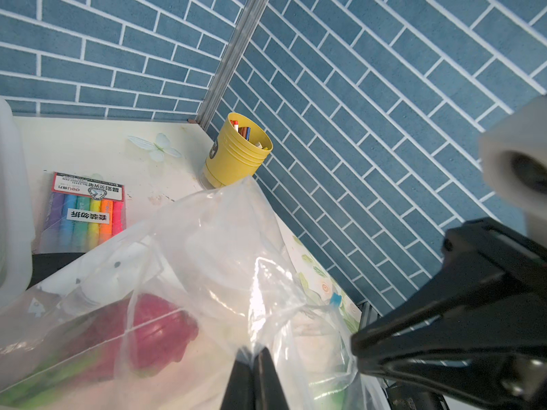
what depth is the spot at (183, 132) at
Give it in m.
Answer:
0.624 metres
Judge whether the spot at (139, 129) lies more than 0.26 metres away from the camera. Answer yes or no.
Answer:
Yes
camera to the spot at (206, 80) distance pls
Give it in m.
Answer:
0.656 metres
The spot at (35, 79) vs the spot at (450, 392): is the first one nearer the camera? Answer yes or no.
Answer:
No
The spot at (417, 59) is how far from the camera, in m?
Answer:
0.486 metres
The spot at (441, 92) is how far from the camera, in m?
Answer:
0.481 metres
